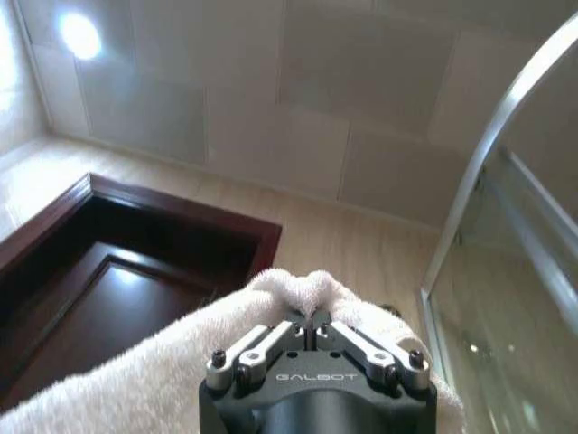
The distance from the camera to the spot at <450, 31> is 87.0 cm.
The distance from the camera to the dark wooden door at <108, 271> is 96.2 cm.
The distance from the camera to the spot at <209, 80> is 106.8 cm.
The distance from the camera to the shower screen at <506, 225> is 57.7 cm.
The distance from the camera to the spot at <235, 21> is 97.0 cm.
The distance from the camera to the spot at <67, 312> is 84.8 cm.
